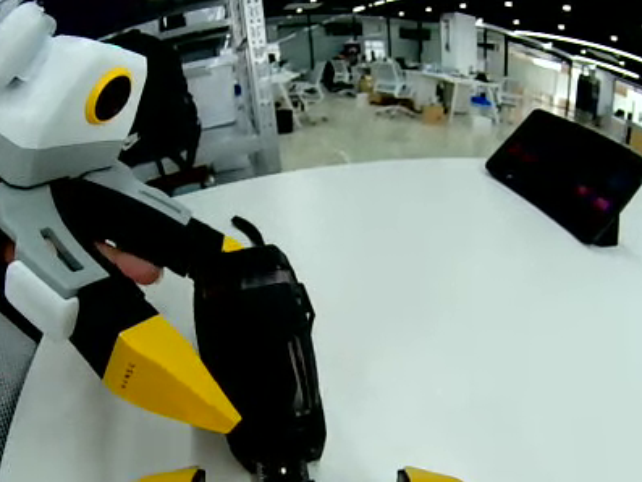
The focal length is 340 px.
what is distance of the spot at column 435, row 52 to the camera
(Unit: m) A rough figure will do.
4.8 metres

Compute the depth of the spot at column 456, row 88 in camera coordinates. (Unit: m) A rough figure will do.
3.9 metres

Which one is closer up, the spot at column 18, row 285 or the spot at column 312, row 141?
The spot at column 18, row 285

Depth to the spot at column 474, row 50, please. (Unit: m) A rough figure will do.
4.4 metres

